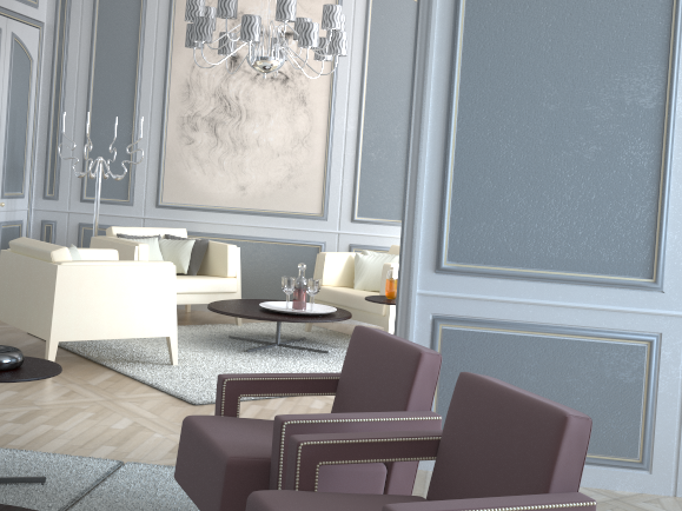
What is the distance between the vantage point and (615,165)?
3800mm

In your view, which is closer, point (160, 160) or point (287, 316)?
point (287, 316)

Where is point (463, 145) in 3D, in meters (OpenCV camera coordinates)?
(0.45, -0.41, 3.86)

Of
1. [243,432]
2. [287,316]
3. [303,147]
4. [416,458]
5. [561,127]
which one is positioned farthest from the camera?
[303,147]

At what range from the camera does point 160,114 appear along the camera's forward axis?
7.72m

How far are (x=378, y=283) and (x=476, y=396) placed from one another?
4.51 metres

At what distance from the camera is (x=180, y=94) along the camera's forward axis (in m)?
7.69

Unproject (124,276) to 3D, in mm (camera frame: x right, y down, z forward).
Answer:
(-1110, 104, 5358)

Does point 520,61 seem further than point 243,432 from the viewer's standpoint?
Yes

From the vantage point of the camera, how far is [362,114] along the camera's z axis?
7524 millimetres

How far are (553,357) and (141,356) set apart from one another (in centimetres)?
266

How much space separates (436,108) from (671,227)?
0.96 m

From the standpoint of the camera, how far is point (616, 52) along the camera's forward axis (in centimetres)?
377

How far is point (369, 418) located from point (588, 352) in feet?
4.69

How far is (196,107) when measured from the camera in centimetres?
768

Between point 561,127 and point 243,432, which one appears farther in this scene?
point 561,127

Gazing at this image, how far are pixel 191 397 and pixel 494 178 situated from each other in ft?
6.06

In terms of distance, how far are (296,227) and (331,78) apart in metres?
1.12

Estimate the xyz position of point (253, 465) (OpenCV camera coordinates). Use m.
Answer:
(-0.22, 0.52, 2.65)

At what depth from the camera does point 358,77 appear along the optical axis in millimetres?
7521

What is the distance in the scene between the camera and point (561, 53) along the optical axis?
3796mm

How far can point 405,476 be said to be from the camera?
2.82 meters

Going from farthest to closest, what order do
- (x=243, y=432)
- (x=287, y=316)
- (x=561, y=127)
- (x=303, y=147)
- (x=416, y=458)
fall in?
(x=303, y=147) → (x=287, y=316) → (x=561, y=127) → (x=243, y=432) → (x=416, y=458)
